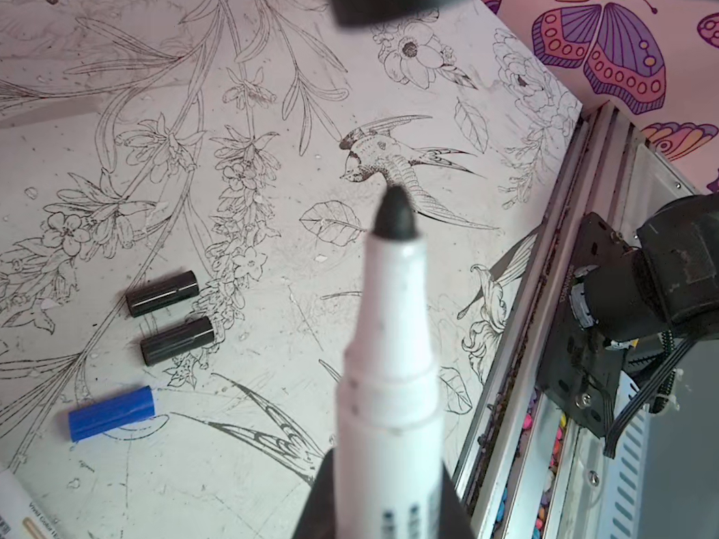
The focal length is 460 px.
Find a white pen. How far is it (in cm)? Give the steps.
Pixel: (377, 479)
Edges: (337, 406), (443, 409)
Span in pixels = sqrt((443 - 337)**2 + (409 - 406)**2) = 106 px
Real span ~ 1.3 cm
Distance = focal length * real span / span in pixels = 460 * 1.3 / 106 = 5.6 cm
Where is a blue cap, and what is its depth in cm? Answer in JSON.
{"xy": [131, 408], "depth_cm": 21.6}
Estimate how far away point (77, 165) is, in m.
0.258
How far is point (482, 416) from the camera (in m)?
0.322
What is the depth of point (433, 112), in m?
0.427
